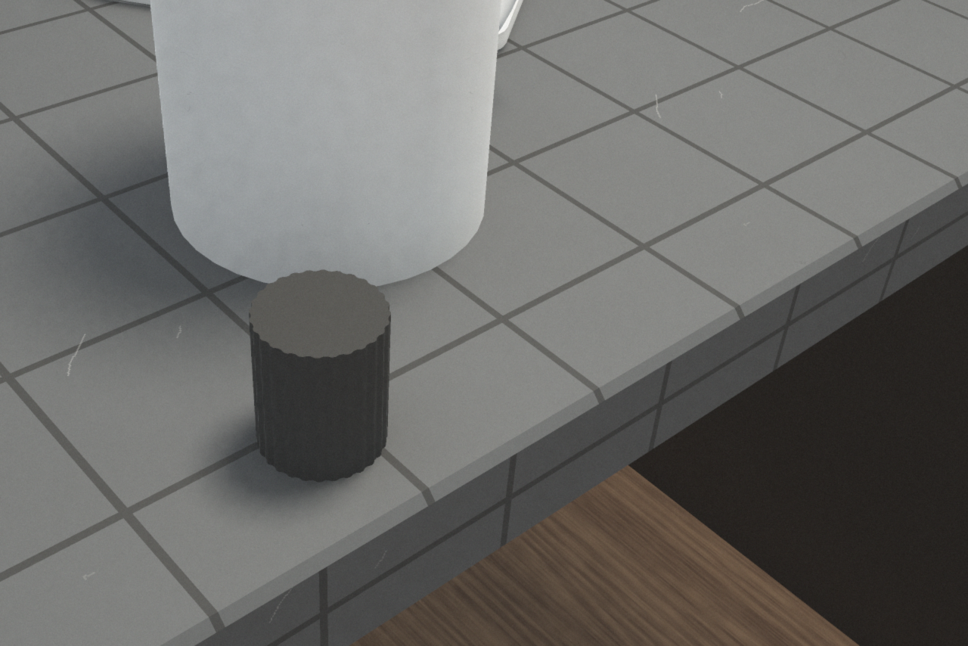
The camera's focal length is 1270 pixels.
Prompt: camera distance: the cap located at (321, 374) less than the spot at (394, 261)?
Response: Yes

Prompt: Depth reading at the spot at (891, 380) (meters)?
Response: About 0.935 m

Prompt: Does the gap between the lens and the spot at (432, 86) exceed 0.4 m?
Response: No

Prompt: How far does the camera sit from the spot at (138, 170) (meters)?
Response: About 0.304 m

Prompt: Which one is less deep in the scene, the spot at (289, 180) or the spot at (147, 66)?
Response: The spot at (289, 180)

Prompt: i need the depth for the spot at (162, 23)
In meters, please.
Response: About 0.252 m

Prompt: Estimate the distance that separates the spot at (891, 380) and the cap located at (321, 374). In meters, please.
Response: About 0.794 m

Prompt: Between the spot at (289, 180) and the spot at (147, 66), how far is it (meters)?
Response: About 0.110 m

